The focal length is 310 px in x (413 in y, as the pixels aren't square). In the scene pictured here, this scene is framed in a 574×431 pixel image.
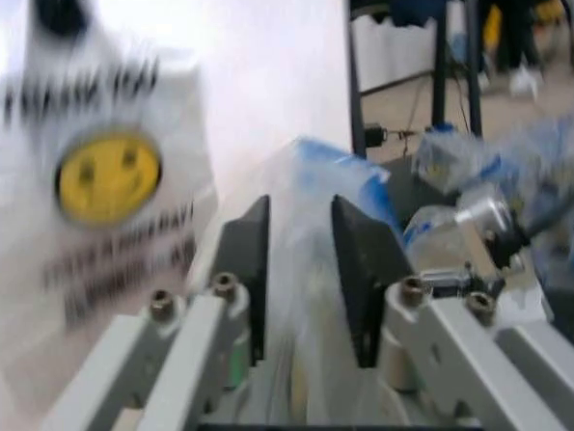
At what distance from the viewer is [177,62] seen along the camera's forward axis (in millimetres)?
425

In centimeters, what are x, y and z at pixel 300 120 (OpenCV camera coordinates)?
(2.7, -13.7, 60.7)

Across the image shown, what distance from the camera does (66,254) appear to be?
36.6 cm

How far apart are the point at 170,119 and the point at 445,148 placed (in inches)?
41.18

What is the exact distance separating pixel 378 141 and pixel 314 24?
161.4cm

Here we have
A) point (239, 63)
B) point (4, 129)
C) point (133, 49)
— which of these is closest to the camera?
point (4, 129)

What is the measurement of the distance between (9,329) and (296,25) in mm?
535

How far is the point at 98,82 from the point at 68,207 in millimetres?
120

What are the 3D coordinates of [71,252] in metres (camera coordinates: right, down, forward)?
(-0.261, 0.033, 0.371)

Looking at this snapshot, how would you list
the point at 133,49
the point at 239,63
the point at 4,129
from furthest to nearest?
the point at 239,63, the point at 133,49, the point at 4,129

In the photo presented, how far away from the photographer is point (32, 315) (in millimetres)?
354

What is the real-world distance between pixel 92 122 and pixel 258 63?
265 mm

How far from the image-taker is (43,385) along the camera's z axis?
0.375 metres

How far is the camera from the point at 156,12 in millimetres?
411

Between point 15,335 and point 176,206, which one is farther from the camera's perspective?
point 176,206

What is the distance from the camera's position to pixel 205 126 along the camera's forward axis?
47.4 centimetres

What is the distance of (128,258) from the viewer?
42.2 centimetres

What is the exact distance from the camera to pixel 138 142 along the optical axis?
408 mm

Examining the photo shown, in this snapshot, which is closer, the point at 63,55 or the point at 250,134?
the point at 63,55

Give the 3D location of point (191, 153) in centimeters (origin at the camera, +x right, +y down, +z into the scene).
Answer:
(-14.1, -6.8, 46.1)

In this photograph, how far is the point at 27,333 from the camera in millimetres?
354

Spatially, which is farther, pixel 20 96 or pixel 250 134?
pixel 250 134

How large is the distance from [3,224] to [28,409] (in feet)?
0.586
